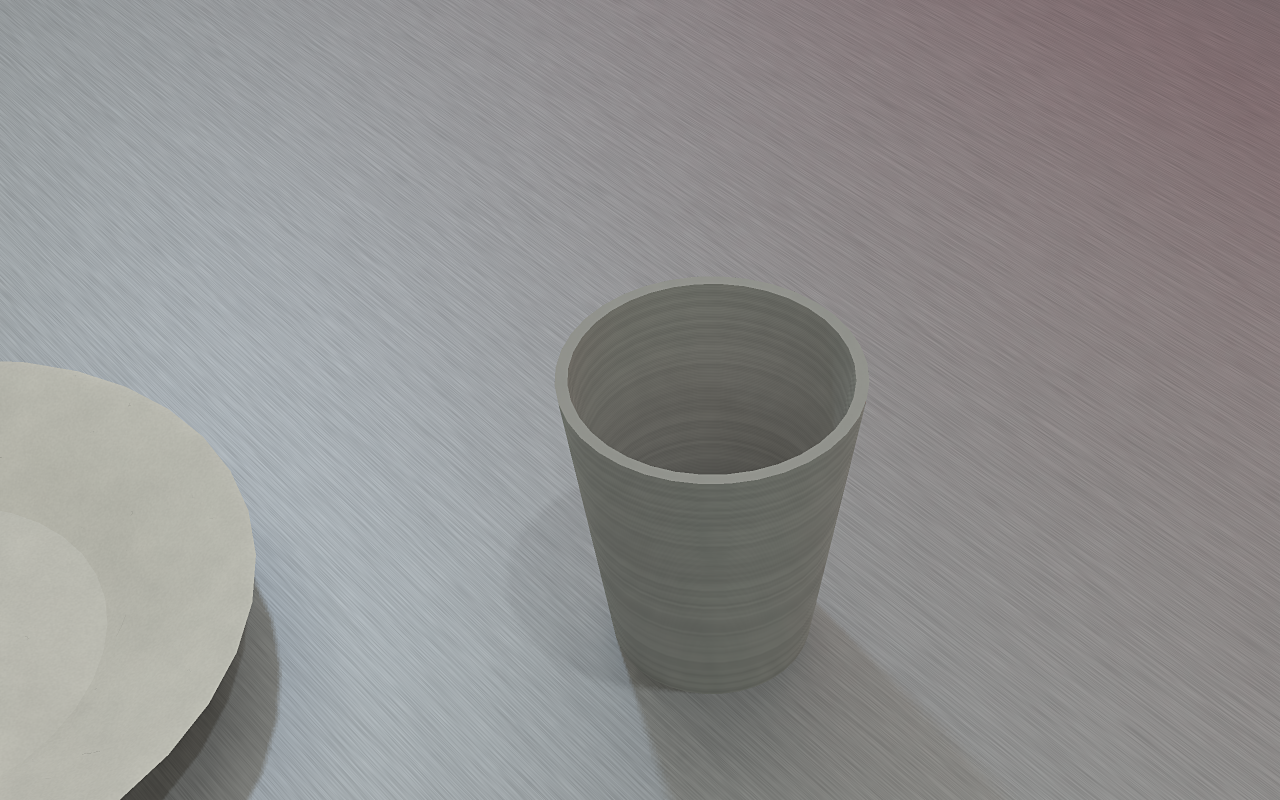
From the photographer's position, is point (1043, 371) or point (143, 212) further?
point (143, 212)

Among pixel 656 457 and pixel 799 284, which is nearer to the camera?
pixel 656 457

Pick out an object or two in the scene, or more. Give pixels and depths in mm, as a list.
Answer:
- cup [706, 409]: 520 mm

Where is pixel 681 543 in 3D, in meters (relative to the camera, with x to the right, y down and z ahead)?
(0.010, 0.033, 0.465)

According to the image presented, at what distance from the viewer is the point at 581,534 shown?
0.555 m

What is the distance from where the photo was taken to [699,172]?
0.679 m

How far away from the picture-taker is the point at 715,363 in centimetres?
51.2

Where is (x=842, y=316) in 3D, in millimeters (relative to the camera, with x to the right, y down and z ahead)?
(62, -26, 621)

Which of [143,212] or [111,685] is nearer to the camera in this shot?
[111,685]

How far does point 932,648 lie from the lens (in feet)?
1.711

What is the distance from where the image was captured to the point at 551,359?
2.000 feet

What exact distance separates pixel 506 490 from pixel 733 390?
0.279 ft

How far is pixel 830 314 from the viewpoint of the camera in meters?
0.490

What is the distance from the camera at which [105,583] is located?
539mm

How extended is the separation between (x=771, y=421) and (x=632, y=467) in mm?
74

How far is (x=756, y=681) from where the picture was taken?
1.679ft

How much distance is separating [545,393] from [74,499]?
0.449ft

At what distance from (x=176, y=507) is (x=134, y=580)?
0.074 feet
